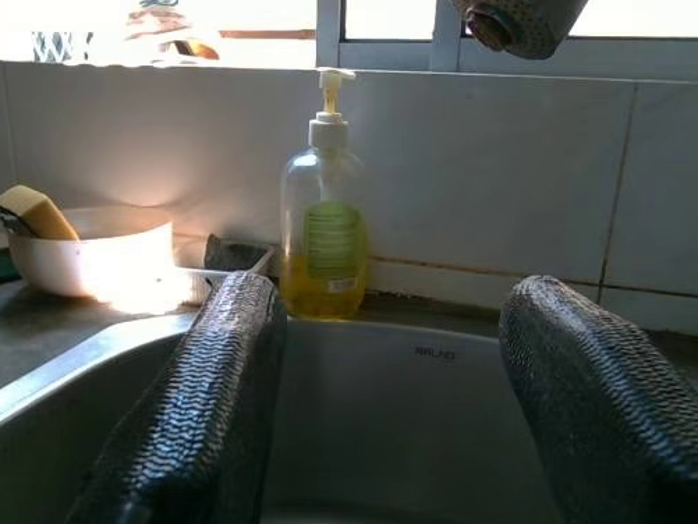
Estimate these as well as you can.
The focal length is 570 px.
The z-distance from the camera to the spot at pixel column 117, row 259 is 456 mm.
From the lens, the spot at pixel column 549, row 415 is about 84 mm away.
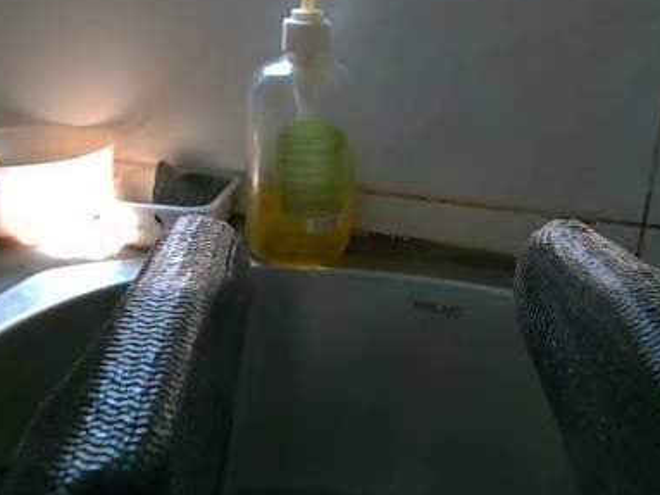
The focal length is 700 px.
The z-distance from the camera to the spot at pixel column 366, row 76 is 473 mm.
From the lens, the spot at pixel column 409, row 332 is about 450 mm away.
